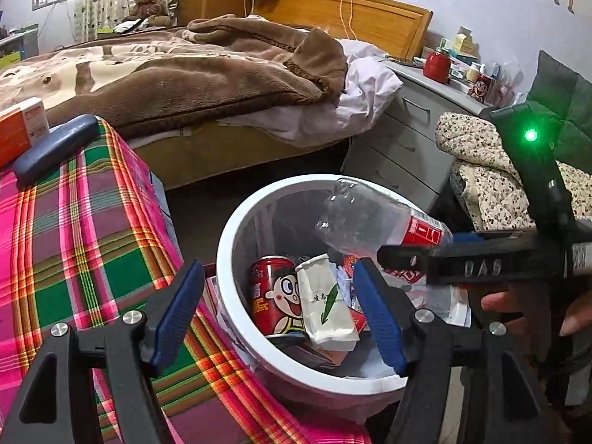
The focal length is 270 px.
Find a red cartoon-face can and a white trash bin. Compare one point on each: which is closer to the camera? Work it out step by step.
Red cartoon-face can: pixel (277, 313), depth ≈ 22.1 cm
White trash bin: pixel (277, 219), depth ≈ 30.3 cm
Comparison: 22.1 < 30.3
Closer to the camera: red cartoon-face can
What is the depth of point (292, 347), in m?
0.208
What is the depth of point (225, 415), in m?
0.118
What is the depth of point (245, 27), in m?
1.079
